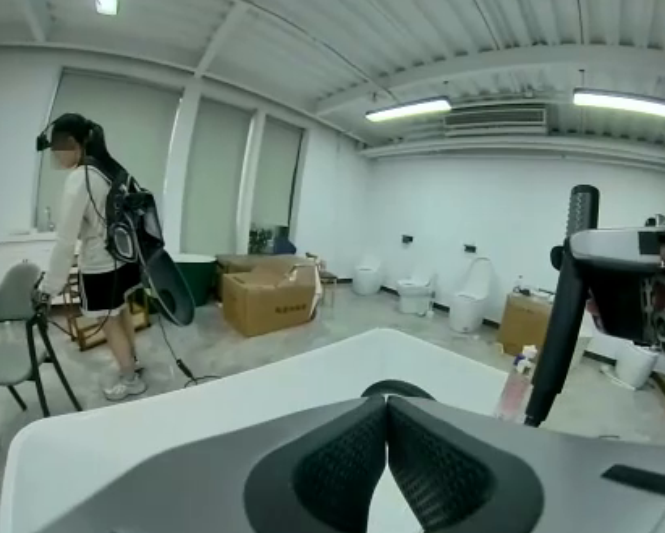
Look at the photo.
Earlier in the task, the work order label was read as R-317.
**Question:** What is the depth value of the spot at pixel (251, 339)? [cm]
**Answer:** 228 cm or so.

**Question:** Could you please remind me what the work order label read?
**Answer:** R-317

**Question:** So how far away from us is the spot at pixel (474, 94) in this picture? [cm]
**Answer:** Approximately 234 cm.

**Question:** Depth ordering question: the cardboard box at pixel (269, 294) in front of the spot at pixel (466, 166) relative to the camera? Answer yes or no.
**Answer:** yes

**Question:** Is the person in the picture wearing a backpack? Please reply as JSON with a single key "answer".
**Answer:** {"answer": "yes"}

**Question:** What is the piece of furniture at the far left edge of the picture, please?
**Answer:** A chair

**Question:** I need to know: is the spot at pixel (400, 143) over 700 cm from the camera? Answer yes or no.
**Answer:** no

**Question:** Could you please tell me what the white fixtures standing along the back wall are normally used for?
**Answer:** They are toilets, normally used for disposing of human waste.

